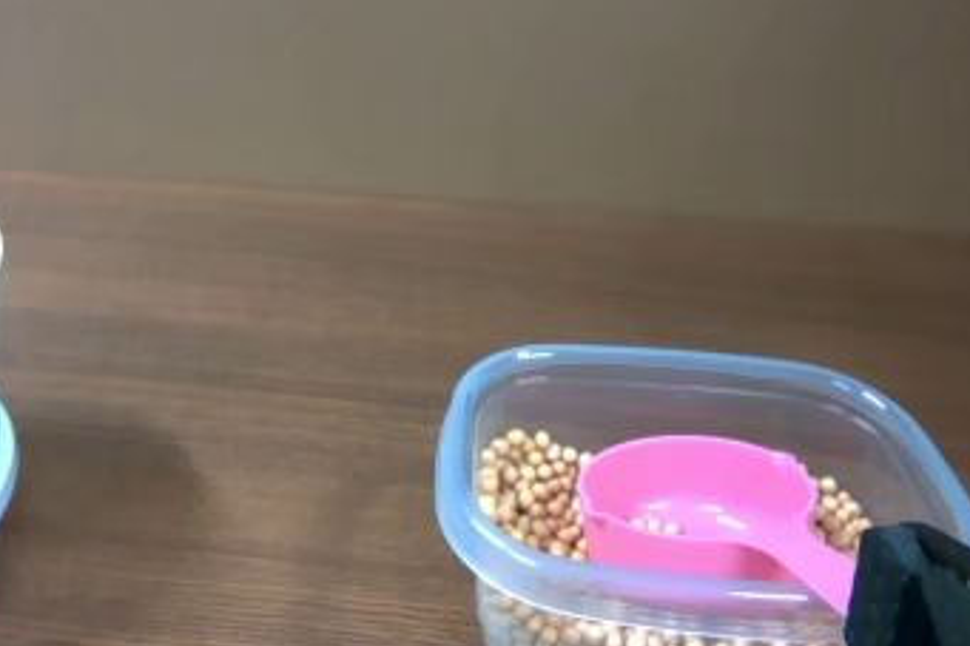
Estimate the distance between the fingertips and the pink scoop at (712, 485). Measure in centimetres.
~25.1 centimetres

